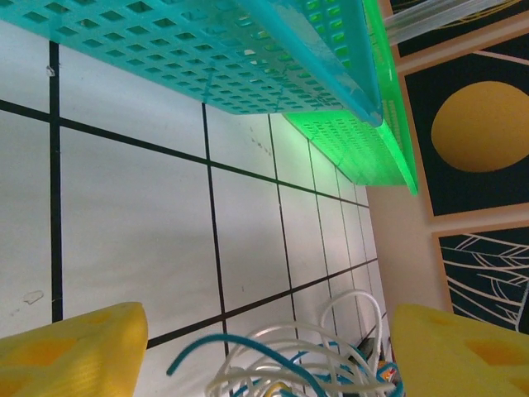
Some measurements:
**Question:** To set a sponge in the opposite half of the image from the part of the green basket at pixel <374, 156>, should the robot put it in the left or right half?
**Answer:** left

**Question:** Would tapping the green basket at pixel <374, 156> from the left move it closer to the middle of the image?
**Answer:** no

